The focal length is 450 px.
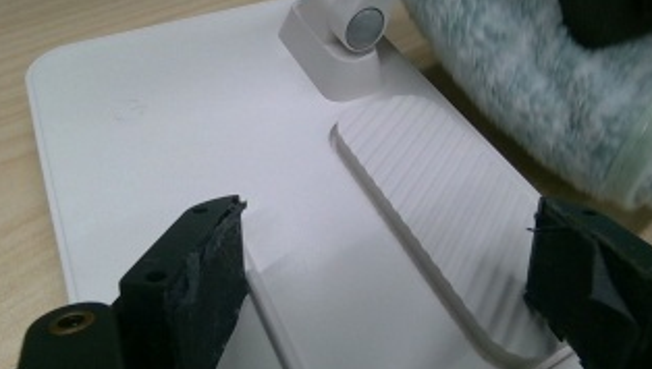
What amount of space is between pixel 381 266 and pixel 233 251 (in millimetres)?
42

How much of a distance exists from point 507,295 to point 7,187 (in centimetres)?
14.1

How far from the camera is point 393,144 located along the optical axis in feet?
0.441

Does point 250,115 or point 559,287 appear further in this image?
point 250,115

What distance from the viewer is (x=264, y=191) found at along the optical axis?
124 millimetres

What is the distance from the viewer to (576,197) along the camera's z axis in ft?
0.488

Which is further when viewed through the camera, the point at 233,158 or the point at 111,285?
the point at 233,158

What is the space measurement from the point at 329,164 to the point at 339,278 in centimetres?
3.7

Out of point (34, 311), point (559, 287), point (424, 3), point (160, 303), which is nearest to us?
point (160, 303)

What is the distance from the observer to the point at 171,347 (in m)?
0.061

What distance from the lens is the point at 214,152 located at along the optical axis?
13.2 centimetres

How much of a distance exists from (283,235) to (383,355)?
0.038 m

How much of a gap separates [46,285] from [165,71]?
74mm

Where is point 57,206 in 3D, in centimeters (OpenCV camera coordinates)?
(-6.9, 0.6, 11.8)

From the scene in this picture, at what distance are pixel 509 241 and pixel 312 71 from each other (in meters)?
0.084

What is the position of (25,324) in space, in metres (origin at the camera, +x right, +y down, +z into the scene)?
(-0.072, 0.034, 0.109)

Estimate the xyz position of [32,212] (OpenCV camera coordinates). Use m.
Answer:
(-0.083, 0.008, 0.131)

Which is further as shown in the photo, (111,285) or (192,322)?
(111,285)

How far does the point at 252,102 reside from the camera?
0.146m

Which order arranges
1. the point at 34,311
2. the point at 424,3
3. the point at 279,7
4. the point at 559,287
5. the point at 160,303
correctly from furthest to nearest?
1. the point at 279,7
2. the point at 424,3
3. the point at 34,311
4. the point at 559,287
5. the point at 160,303

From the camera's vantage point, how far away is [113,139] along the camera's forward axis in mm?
133

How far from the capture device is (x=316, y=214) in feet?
0.395

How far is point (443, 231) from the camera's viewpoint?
4.54 inches
